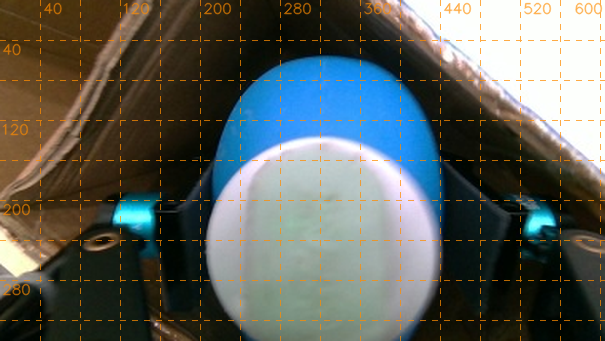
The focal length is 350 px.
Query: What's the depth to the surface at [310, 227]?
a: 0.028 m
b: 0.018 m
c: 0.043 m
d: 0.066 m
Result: d
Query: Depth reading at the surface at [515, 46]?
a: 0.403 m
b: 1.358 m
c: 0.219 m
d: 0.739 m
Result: c
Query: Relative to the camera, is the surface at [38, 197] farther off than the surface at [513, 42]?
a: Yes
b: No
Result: b
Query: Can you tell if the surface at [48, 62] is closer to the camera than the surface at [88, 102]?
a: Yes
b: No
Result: b
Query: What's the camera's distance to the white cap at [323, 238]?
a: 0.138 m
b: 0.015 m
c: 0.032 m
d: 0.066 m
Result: d
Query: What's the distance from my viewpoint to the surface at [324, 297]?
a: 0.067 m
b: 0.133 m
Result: a
